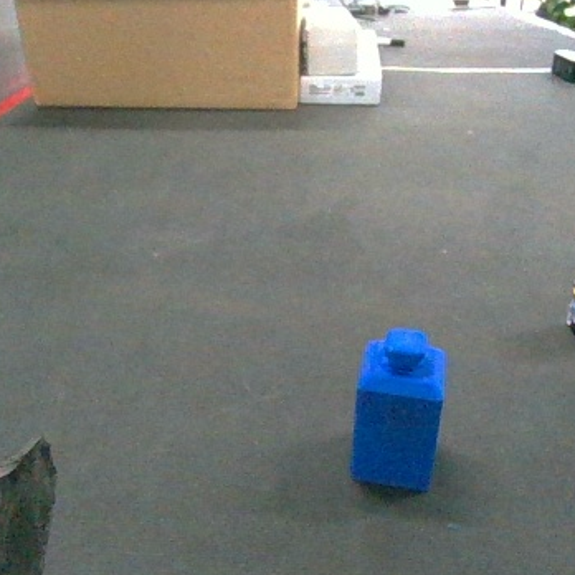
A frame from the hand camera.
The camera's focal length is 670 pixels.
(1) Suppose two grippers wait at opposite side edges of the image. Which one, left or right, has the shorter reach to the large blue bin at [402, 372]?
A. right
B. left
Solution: A
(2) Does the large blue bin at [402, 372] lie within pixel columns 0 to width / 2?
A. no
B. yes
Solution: A
